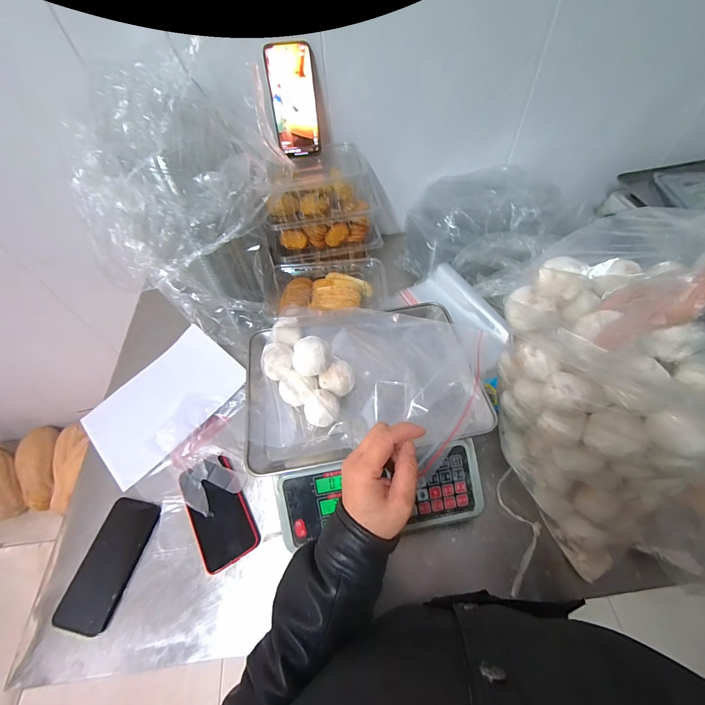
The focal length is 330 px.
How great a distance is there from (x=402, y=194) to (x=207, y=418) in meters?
0.686

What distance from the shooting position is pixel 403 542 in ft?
1.543

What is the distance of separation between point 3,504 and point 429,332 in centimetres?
163.5

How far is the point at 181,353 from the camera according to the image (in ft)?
2.169

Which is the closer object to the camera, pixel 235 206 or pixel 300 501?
pixel 300 501

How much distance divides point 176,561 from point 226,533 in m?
0.077

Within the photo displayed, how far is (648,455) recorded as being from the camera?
0.350 meters

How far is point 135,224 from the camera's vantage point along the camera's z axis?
1.595 feet

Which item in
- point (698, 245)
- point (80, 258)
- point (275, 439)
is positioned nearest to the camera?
point (698, 245)

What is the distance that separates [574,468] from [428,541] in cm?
21.8

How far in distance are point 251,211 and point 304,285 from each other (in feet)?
0.750

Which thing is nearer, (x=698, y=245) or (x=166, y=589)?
(x=698, y=245)

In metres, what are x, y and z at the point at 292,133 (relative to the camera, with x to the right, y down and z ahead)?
(-0.113, -0.408, 0.617)

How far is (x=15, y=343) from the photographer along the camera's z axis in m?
1.177

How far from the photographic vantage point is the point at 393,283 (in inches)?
30.95

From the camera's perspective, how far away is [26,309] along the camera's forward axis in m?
1.160

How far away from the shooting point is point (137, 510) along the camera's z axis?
0.507 metres

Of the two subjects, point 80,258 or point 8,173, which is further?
point 80,258

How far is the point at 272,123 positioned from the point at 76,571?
780mm

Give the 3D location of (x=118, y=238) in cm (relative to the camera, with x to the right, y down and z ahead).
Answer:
(-33.4, -16.3, 47.4)

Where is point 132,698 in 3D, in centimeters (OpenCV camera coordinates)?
(-62.4, 98.3, 94.2)

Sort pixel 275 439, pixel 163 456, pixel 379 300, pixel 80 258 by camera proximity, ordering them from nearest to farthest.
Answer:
pixel 275 439, pixel 163 456, pixel 379 300, pixel 80 258

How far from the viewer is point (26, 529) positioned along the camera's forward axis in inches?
47.20
